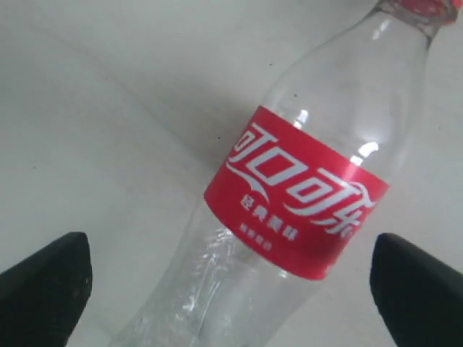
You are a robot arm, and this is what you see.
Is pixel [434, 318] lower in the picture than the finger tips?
yes
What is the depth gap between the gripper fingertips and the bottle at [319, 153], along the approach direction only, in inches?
0.6in
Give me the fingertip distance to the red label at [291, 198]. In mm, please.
29mm
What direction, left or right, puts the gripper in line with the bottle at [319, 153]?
right
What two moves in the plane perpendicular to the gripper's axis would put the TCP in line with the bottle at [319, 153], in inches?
right by 1.2in, up by 1.3in
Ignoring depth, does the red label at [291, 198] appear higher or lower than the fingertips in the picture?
higher
